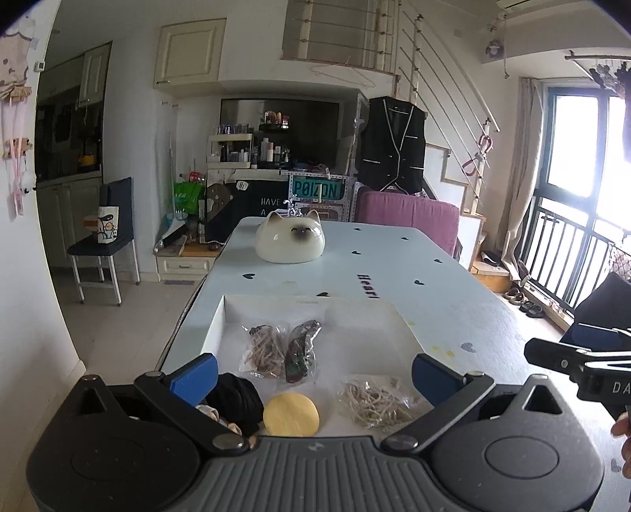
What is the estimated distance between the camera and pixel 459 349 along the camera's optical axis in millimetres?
441

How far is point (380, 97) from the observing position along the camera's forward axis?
1.61 meters

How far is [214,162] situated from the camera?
183.9cm

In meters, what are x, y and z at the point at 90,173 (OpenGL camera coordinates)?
(-1.689, 0.862, -1.609)

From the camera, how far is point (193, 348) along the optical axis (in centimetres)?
39.0

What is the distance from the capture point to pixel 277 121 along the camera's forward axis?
5.801ft

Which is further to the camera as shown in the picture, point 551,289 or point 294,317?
point 551,289

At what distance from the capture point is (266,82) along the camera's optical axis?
1555 millimetres

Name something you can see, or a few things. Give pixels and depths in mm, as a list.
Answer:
- white tray (214, 334): 378 mm
- cat-face bowl (290, 240): 675 mm
- table (453, 314): 544 mm

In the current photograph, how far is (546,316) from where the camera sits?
6.733 feet

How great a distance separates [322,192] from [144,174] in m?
1.26

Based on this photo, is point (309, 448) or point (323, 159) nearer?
point (309, 448)

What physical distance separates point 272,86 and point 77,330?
81.62 inches

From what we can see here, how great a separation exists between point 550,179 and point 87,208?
13.415 ft

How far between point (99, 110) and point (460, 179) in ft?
9.22

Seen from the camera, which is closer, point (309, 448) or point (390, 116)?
point (309, 448)

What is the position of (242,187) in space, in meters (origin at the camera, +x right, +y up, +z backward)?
(-0.500, 0.698, -1.926)

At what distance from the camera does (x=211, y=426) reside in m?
0.06
